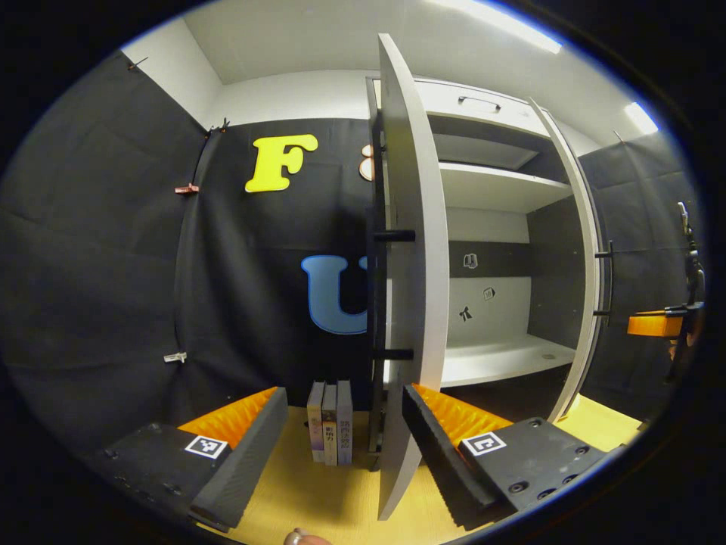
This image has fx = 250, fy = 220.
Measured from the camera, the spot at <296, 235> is 80.6 centimetres away.
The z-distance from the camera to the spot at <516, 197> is 53.1 centimetres.
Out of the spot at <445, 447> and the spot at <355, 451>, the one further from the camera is the spot at <355, 451>.
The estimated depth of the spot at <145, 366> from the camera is 45.4 centimetres.
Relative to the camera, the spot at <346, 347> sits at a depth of 83.1 centimetres.
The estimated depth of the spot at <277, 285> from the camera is 79.4 centimetres.
